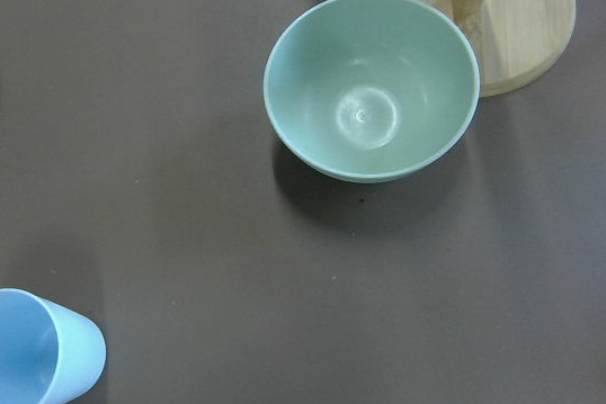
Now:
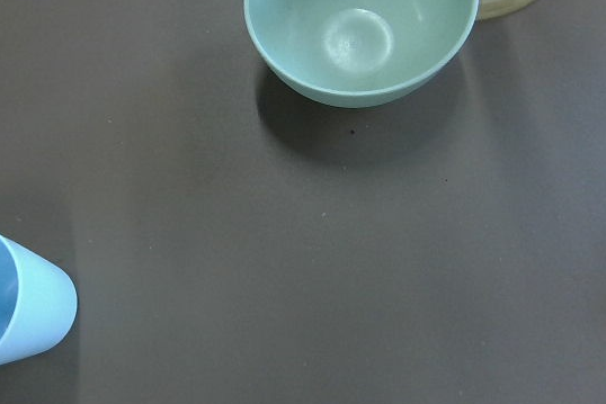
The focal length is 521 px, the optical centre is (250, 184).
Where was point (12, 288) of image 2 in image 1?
[47, 336]
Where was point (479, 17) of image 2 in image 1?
[481, 96]
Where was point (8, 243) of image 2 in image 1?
[48, 306]
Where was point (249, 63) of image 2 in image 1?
[267, 130]
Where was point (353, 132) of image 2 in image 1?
[362, 200]
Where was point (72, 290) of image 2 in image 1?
[101, 341]
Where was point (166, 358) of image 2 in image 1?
out of view
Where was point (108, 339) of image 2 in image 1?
[133, 388]
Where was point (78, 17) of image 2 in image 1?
[109, 81]
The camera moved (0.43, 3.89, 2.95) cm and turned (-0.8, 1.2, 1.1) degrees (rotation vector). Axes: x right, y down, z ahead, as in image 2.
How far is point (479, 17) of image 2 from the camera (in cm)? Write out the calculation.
In image 1: (481, 96)
Lens distortion: small
Without the rotation = (481, 96) rotated by (0.8, -1.2, -1.1) degrees = (467, 85)
Parallax in y = 85 - 17 = 68 px
Pixels from centre = 85 - 184 = -99 px
Depth = (focal length * move down - pixels from centre * move ahead) / parallax = (521 * 3.89 - (-99) * 2.95) / 68 = (2026.69 - (-292.05)) / 68 = 2318.74 / 68 = 34.1 cm
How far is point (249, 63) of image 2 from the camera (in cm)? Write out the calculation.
In image 1: (267, 130)
Lens distortion: small
Without the rotation = (267, 130) rotated by (0.8, -1.2, -1.1) degrees = (255, 122)
Parallax in y = 122 - 63 = 59 px
Pixels from centre = 122 - 184 = -62 px
Depth = (focal length * move down - pixels from centre * move ahead) / parallax = (521 * 3.89 - (-62) * 2.95) / 59 = (2026.69 - (-182.9)) / 59 = 2209.59 / 59 = 37.5 cm
